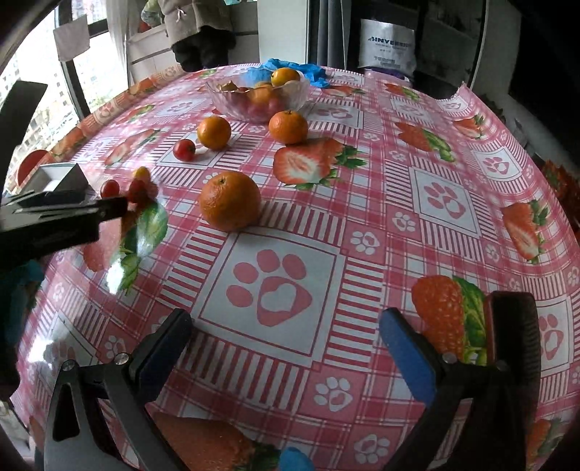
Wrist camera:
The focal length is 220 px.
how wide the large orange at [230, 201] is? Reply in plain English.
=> That'd be about 4 cm.
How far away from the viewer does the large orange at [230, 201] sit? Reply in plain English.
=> 12 cm from the camera.
